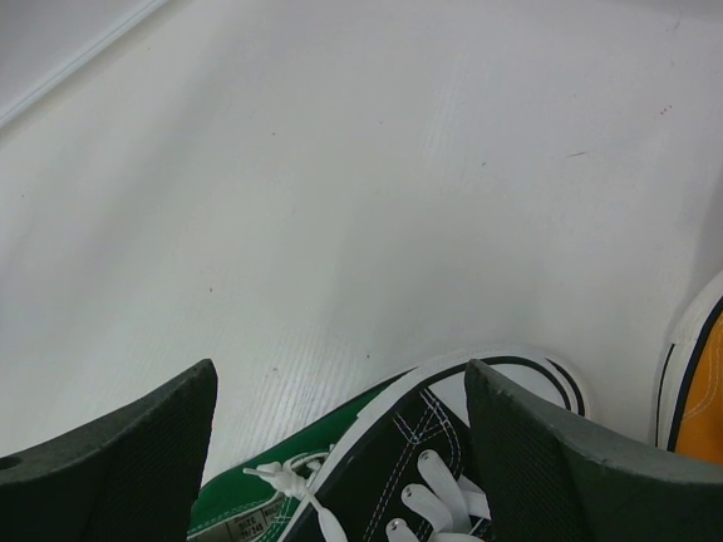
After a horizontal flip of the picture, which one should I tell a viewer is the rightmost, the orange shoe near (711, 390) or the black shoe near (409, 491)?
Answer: The black shoe
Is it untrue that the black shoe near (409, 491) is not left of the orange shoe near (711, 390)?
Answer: Yes
